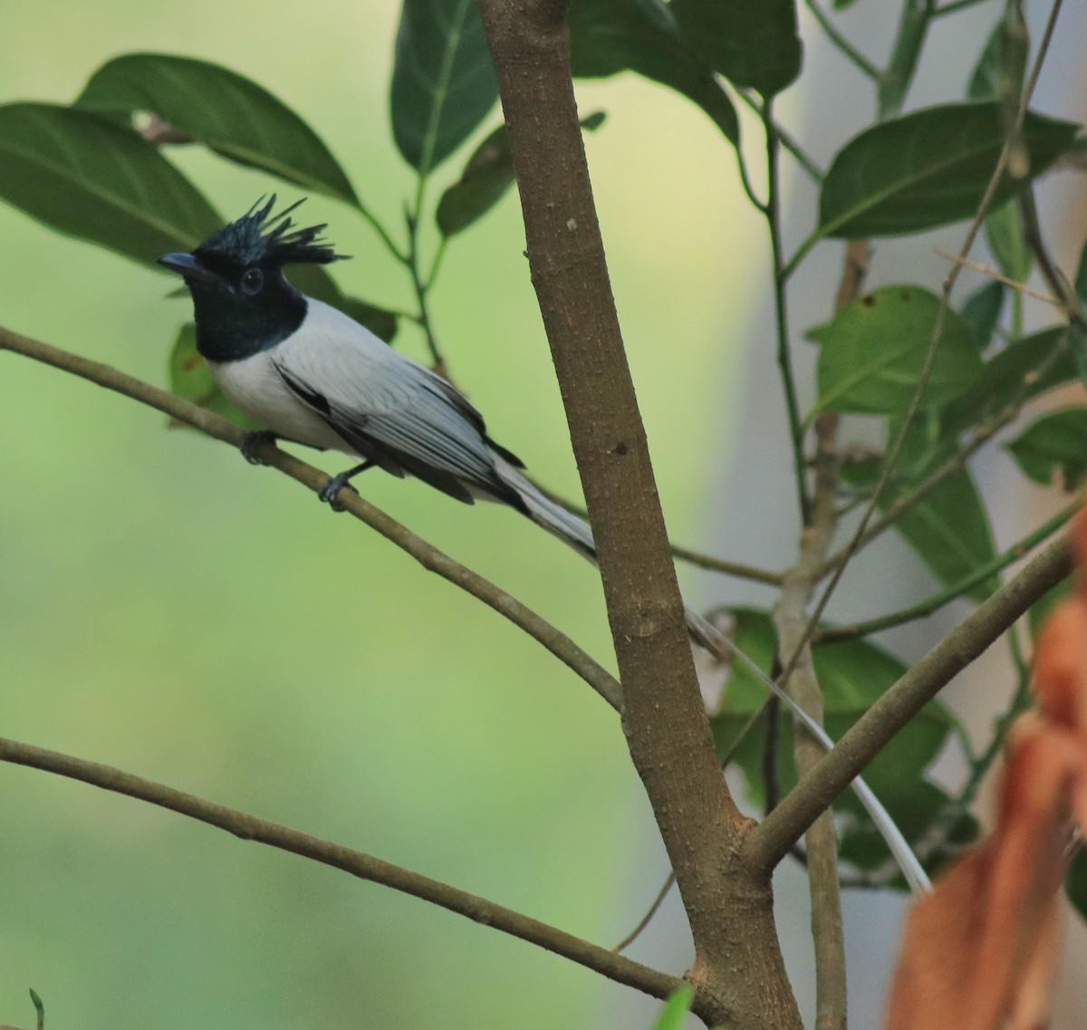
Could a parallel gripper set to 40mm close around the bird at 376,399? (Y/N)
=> N
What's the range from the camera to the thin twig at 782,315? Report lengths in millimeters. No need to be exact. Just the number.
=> 586
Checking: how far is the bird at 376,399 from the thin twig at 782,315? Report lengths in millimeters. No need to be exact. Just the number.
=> 165
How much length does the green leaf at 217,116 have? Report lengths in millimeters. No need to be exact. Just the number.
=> 91
